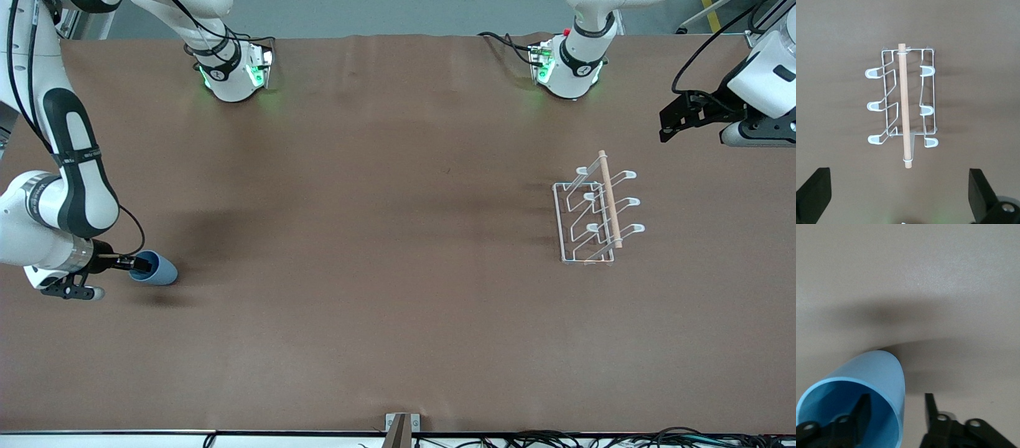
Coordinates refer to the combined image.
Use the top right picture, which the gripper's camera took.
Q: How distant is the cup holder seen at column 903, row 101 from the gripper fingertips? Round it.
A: The separation between the fingertips and the cup holder seen at column 903, row 101 measures 0.29m.
